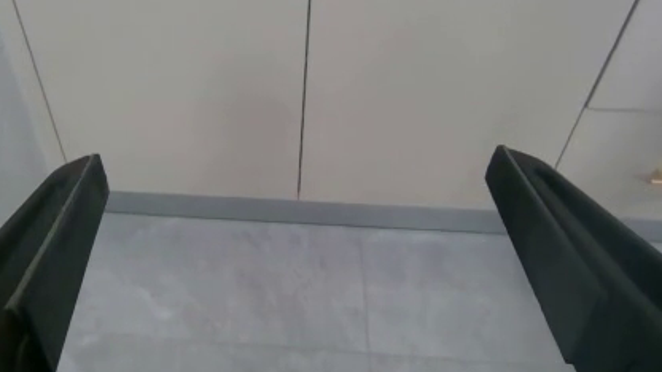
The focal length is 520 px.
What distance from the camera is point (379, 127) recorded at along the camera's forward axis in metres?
0.818

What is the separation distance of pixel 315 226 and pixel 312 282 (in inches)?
5.61

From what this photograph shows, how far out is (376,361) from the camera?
2.658ft

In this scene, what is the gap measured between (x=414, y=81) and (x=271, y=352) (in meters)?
0.462

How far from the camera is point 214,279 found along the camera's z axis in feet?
2.948

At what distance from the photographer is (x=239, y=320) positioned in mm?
839

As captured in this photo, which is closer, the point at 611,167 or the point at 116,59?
the point at 116,59

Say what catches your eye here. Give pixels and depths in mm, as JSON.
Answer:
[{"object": "double cabinet doors", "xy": [311, 42], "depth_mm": 713}]

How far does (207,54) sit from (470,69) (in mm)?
369

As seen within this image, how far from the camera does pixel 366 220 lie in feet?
3.364

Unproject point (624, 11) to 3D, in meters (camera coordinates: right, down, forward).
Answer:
(0.368, -0.221, 0.707)

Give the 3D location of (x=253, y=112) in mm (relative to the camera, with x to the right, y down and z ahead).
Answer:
(-122, -114, 785)

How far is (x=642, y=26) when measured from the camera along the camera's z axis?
0.723 m

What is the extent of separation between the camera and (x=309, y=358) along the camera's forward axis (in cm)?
79.9

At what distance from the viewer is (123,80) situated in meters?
0.733

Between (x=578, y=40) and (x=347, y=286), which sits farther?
(x=347, y=286)

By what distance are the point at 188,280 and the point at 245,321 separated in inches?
5.29
